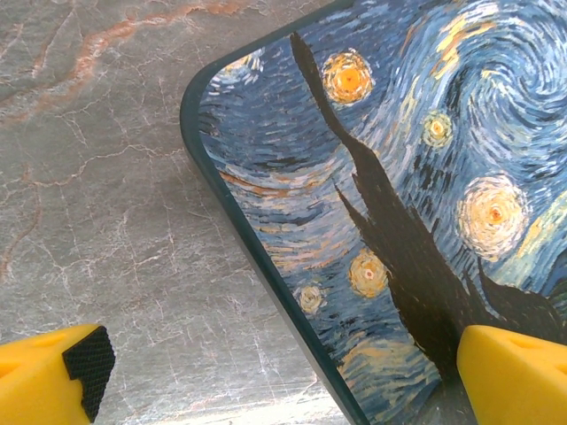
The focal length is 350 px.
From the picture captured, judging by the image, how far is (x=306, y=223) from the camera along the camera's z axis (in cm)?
8.4

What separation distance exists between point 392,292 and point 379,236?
0.015 meters

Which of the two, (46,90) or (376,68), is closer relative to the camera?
(376,68)

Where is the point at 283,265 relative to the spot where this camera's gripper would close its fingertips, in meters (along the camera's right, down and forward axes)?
(0.000, -0.023, -0.011)

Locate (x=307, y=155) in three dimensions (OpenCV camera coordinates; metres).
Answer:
(0.007, -0.014, 0.085)

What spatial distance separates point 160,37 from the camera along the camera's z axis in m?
0.142

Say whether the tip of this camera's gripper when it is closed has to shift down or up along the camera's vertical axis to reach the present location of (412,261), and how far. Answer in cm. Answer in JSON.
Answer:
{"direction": "up", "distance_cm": 2.2}

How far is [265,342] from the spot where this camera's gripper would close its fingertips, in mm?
67

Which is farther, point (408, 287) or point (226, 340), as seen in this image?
point (226, 340)

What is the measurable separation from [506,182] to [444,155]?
2.1 cm

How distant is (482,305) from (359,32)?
0.080m

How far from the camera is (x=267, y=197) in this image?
3.20 inches

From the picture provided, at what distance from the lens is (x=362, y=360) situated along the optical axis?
8.9cm

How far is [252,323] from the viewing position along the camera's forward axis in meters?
0.155

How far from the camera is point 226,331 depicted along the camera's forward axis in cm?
15.2

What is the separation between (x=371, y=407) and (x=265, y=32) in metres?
0.148

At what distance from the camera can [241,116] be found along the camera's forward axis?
7.8 cm

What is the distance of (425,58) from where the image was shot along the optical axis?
0.295ft

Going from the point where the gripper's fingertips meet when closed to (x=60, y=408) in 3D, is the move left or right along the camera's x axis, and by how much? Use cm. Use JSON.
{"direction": "left", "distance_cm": 4.8}

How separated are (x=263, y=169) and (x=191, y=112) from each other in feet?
0.066

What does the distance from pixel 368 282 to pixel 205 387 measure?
101 mm

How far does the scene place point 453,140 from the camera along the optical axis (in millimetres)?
93

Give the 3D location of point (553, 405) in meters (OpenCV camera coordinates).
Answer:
(0.050, 0.035, 0.063)

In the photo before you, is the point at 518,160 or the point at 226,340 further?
the point at 226,340

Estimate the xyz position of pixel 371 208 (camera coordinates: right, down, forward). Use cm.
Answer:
(2.4, -0.1, 8.9)
